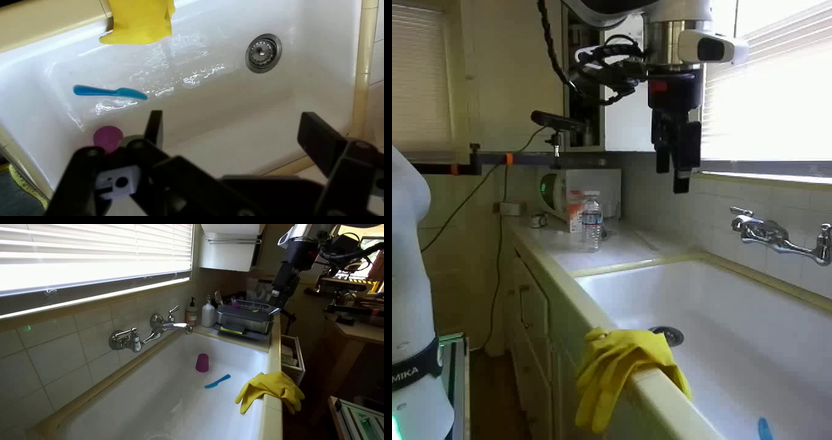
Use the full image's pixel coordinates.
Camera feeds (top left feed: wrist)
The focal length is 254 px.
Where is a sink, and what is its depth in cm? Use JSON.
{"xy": [221, 123], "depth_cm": 74.8}
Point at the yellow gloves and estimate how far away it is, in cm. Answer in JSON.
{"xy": [140, 9], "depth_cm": 36.2}
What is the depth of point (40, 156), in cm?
49.6
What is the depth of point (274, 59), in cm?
71.5
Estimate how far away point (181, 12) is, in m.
0.563
